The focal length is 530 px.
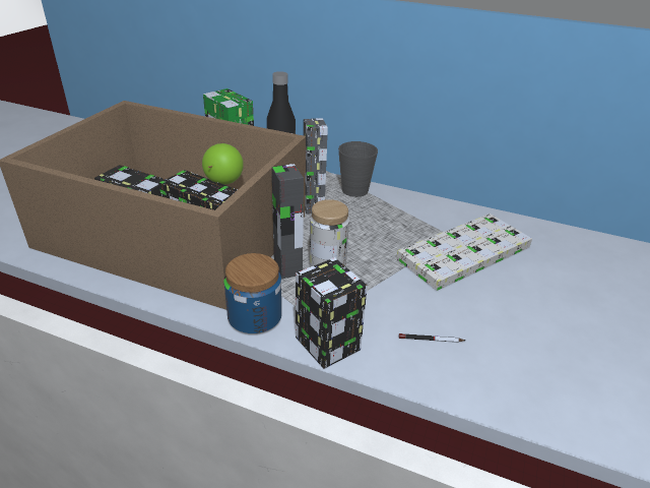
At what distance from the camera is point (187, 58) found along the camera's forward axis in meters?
1.476

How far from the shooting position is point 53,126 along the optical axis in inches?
53.52

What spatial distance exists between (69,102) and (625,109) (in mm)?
1619

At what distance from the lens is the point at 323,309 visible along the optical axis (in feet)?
2.188

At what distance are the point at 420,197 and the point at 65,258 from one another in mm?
698

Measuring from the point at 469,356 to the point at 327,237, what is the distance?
282 mm

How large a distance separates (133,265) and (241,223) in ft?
0.661

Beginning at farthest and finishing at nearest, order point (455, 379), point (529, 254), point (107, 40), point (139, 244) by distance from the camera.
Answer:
point (107, 40) → point (529, 254) → point (139, 244) → point (455, 379)

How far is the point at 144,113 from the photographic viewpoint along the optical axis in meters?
1.040

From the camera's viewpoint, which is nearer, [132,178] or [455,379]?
[455,379]

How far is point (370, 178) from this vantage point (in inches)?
43.28

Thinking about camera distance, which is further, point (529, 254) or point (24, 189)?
point (529, 254)

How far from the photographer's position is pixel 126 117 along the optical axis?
41.70 inches

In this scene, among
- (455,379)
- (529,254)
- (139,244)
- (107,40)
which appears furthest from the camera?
(107,40)

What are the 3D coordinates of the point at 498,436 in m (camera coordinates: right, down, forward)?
(0.217, 0.242, 0.660)

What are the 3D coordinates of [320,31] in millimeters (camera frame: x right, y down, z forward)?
(-11, -522, 1289)

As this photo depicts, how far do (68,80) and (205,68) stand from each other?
53.9 centimetres

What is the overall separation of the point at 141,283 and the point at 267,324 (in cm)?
24.1

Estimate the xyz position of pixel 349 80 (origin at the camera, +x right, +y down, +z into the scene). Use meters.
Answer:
(0.063, -0.412, 1.328)

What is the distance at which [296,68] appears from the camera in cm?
136.6

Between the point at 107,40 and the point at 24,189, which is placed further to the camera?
the point at 107,40

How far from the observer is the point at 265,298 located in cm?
73.6

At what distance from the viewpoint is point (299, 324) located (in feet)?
2.445
